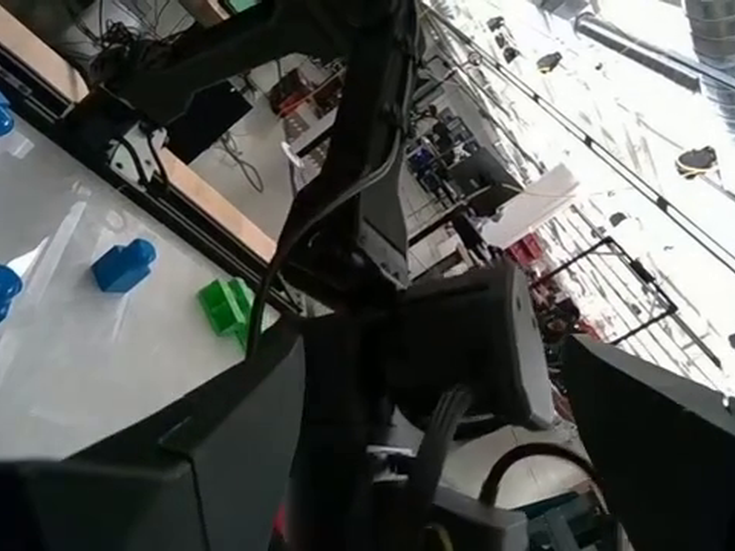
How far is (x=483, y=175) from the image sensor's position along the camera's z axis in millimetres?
4116

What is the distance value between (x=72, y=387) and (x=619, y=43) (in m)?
4.747

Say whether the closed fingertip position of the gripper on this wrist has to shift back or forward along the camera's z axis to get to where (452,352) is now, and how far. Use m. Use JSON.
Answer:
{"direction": "forward", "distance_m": 0.111}

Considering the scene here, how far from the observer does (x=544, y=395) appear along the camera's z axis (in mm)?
223

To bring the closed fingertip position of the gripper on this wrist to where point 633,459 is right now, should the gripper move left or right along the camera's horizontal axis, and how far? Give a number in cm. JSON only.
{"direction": "right", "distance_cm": 2.9}

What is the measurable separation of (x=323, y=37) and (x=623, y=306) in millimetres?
4067

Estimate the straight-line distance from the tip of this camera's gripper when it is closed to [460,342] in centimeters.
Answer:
11.4

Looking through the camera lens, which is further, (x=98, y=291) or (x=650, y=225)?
(x=650, y=225)

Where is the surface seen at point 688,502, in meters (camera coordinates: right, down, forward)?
(0.044, 0.031, 0.066)

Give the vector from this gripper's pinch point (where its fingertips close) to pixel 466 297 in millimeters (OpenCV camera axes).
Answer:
(31, -8, 115)

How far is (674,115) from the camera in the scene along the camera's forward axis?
4.046 meters

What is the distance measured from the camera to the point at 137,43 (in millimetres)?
556

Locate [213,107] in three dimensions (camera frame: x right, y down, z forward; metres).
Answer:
(-0.692, -0.756, 2.247)

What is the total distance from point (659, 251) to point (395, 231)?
5171 mm

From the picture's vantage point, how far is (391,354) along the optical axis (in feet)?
0.773

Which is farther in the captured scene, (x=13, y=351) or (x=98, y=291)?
(x=98, y=291)

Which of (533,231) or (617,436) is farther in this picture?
(533,231)

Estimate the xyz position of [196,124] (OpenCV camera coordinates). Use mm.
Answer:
(-775, -686, 2270)

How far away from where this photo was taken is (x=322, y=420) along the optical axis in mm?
237

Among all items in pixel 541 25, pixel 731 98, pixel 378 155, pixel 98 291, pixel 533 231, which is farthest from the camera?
pixel 541 25

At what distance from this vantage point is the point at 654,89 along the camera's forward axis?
160.78 inches

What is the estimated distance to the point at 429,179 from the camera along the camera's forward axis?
492.6cm

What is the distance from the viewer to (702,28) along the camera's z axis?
2815 millimetres

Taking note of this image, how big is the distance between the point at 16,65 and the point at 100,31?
6.888 ft

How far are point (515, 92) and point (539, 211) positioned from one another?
167.6 cm

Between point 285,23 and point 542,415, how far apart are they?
38.4cm

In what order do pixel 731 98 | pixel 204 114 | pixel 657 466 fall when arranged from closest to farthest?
pixel 657 466 < pixel 204 114 < pixel 731 98
